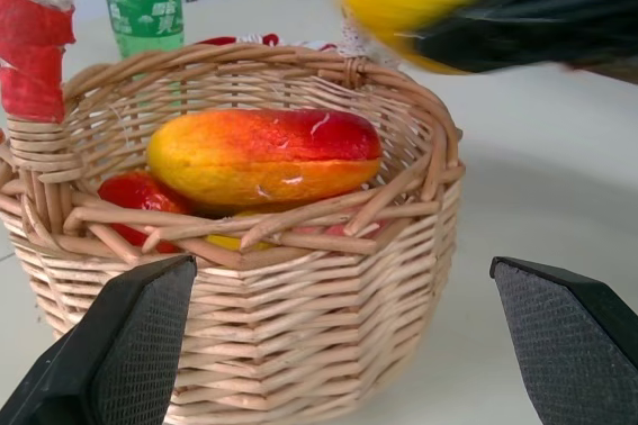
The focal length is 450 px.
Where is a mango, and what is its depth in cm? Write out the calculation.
Location: (264, 153)
Edge pixels: (147, 161), (379, 161)
Span in pixels = 379 - 147 = 232 px
Physical span: about 11.2 cm
Distance = focal length * physical span / span in pixels = 450 * 11.2 / 232 = 21.7 cm
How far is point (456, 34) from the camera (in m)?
0.129
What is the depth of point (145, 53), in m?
0.244
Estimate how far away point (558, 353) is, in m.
0.078
